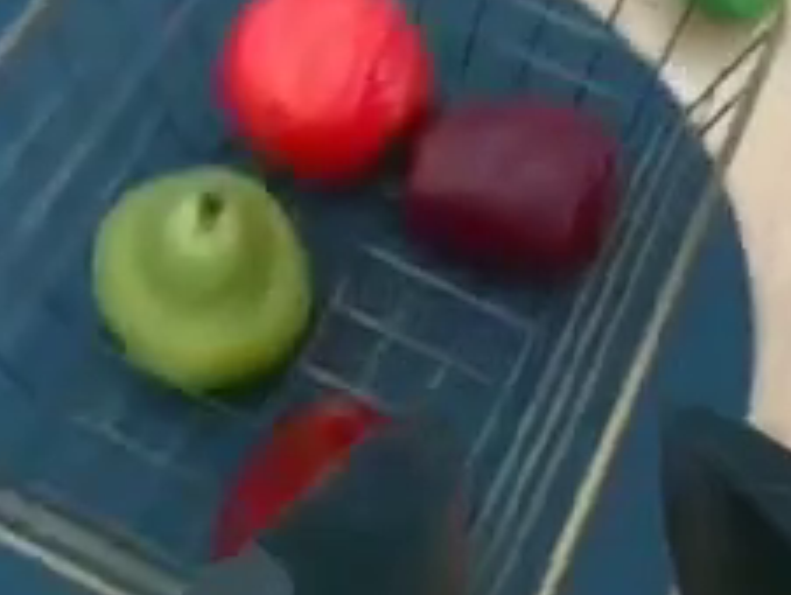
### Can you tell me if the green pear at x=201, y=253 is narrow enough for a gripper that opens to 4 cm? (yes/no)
No

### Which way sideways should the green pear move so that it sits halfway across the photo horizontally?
Right

